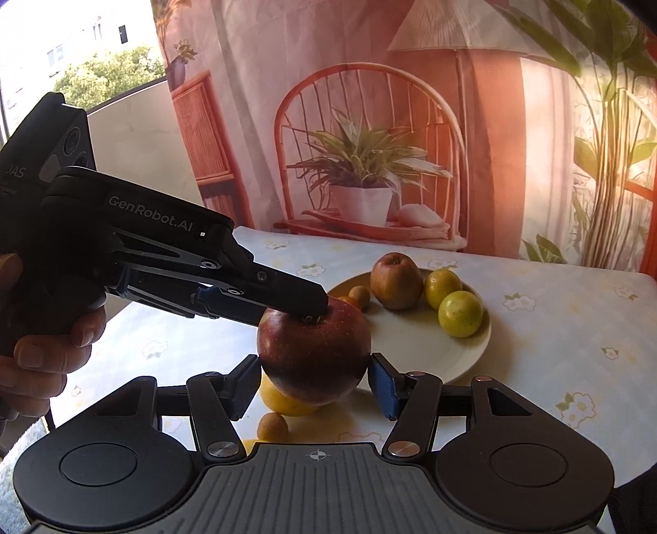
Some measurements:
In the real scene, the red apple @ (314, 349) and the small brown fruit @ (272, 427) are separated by 14.8 cm, point to point.
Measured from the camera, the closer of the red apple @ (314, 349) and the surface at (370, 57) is the red apple @ (314, 349).
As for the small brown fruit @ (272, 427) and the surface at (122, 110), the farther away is the surface at (122, 110).
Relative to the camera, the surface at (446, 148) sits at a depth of 45.5 cm.
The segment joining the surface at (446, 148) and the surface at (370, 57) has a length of 20.8 cm.
